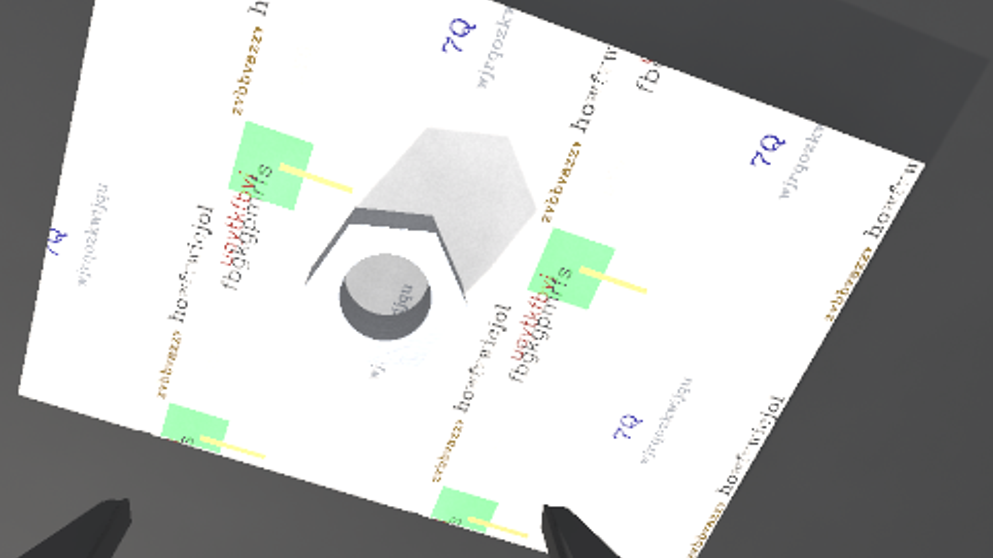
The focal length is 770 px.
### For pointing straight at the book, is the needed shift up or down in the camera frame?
Up

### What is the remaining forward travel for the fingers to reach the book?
Approximately 0.105 m

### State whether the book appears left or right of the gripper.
Right

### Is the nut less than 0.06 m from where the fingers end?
No

